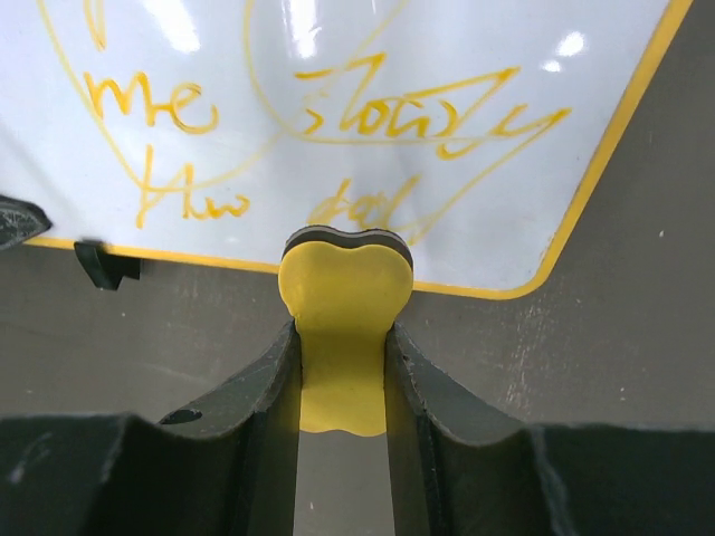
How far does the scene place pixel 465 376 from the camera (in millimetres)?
244

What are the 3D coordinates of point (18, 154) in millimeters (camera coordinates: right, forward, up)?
(-164, 209, 57)

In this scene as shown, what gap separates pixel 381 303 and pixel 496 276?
117 mm

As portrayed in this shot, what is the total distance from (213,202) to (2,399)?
0.23 m

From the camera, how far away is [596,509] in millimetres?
31

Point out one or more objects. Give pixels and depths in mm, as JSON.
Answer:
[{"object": "yellow eraser", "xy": [344, 293], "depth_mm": 125}]

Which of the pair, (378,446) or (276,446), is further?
(378,446)

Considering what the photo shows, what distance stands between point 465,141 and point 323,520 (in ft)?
0.77

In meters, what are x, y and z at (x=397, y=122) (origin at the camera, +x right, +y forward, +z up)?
(0.018, 0.194, 0.066)

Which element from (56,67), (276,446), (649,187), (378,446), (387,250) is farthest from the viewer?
(378,446)

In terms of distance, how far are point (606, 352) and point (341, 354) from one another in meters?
0.17

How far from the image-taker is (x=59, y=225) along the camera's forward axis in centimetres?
22.7

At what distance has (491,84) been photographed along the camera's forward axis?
0.19 m

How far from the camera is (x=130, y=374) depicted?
0.28 m

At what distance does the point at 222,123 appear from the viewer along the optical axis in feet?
0.63

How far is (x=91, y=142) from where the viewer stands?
7.90 inches

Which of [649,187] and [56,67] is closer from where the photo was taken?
[56,67]

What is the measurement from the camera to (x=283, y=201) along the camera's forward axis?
20.7cm
